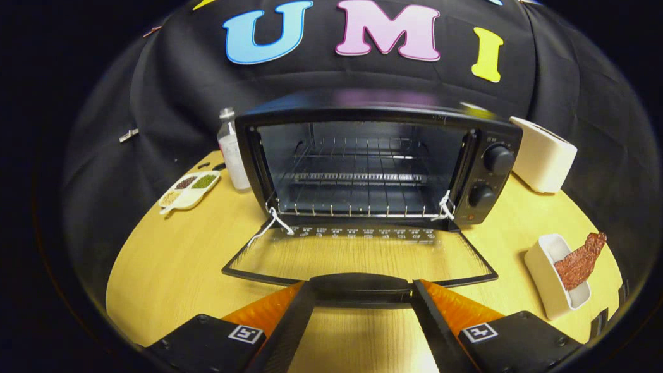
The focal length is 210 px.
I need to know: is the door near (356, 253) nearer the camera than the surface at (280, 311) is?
No.
